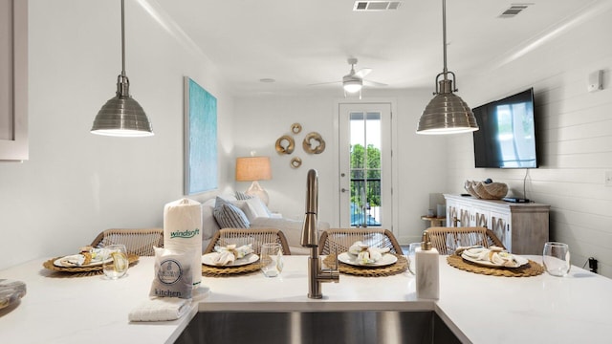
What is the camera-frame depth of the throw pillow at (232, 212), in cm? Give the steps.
Edges: (213, 218), (248, 218)
Actual size across the view ≈ 28.2 cm
Size in pixels = 248 - 213 = 35 px
Focal length ≈ 390 px
Depth = focal length × actual size / size in pixels = 390 × 28.2 / 35 = 314.2 cm
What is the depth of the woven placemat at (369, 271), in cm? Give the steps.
Edges: (339, 272), (408, 264)
Actual size across the view ≈ 25.8 cm
Size in pixels = √((408 - 339)² + (272 - 264)²) = 69 px
Depth = focal length × actual size / size in pixels = 390 × 25.8 / 69 = 145.8 cm
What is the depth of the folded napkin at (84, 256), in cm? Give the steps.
Edges: (59, 261), (105, 251)
Actual size across the view ≈ 18.1 cm
Size in pixels = √((105 - 59)² + (261 - 251)²) = 47 px
Depth = focal length × actual size / size in pixels = 390 × 18.1 / 47 = 150.2 cm
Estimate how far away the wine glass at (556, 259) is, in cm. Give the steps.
Edges: (556, 242), (556, 276)
Actual size across the view ≈ 12.1 cm
Size in pixels = 276 - 242 = 34 px
Depth = focal length × actual size / size in pixels = 390 × 12.1 / 34 = 138.8 cm
